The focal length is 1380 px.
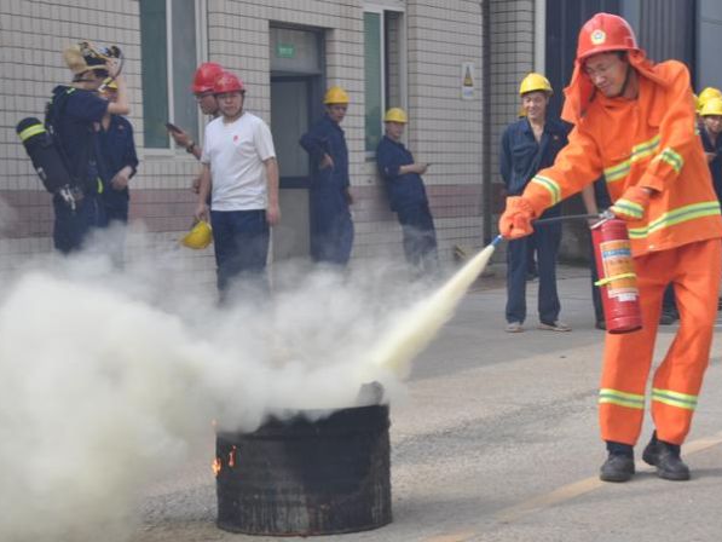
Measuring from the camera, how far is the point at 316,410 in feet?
17.7

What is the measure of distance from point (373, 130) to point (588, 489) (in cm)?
999

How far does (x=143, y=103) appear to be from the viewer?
41.9ft

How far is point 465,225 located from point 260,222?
6.58 m

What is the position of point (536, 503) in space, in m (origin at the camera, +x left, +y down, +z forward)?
(-0.77, 1.02, 6.06)

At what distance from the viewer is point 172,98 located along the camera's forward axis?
43.1 ft

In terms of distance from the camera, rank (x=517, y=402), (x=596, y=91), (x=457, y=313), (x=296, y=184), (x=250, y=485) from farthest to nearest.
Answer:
(x=296, y=184)
(x=457, y=313)
(x=517, y=402)
(x=596, y=91)
(x=250, y=485)

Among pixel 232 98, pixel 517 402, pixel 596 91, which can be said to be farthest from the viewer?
pixel 232 98

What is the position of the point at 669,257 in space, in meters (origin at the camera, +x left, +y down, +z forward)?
(-1.47, -0.07, 6.53)

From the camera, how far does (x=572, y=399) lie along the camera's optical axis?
864 centimetres

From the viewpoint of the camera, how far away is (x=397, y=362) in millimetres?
5975

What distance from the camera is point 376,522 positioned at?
5664mm

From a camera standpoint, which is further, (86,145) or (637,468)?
(86,145)

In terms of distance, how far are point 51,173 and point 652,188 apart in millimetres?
4901

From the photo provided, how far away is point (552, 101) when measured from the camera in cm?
1797

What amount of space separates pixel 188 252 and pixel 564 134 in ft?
12.2

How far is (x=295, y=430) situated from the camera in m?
5.41

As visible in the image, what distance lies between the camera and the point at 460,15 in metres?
16.7

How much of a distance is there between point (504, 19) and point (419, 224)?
388 cm

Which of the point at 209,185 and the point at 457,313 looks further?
the point at 457,313

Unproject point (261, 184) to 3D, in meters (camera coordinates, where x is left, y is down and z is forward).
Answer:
(0.77, -0.67, 10.66)

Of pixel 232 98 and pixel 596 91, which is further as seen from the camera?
pixel 232 98

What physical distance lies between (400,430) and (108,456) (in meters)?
2.74
